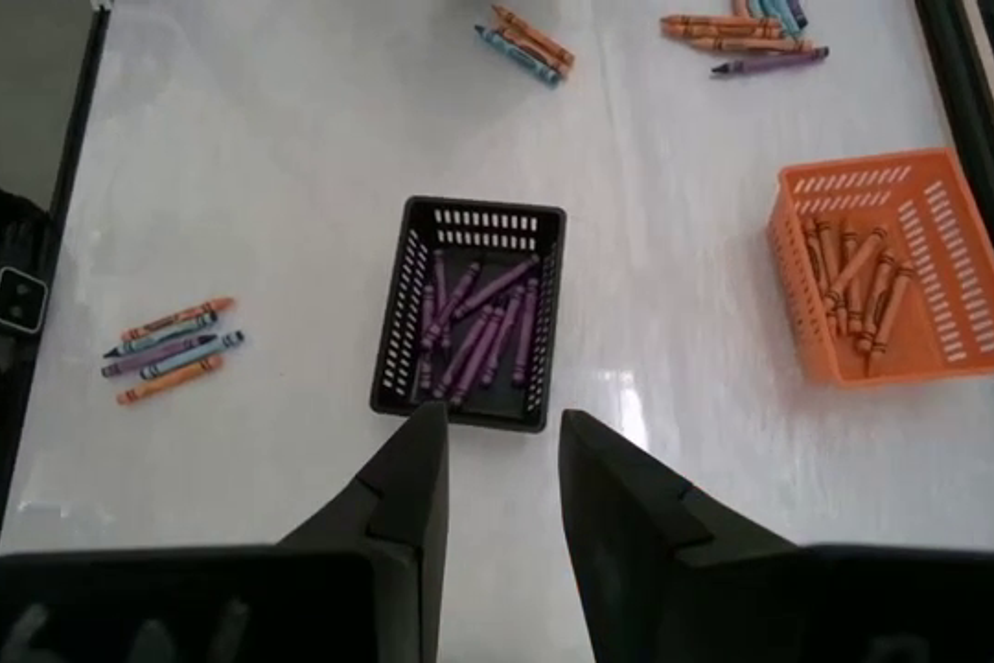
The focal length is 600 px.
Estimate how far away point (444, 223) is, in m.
0.435
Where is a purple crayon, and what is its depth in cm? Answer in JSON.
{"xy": [531, 284], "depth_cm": 43.8}
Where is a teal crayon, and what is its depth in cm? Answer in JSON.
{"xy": [543, 72], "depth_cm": 49.9}
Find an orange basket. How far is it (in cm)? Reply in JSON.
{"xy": [899, 192], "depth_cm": 41.6}
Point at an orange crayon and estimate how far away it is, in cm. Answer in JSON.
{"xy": [205, 367], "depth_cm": 45.2}
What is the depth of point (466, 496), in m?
0.409
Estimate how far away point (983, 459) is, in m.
0.382
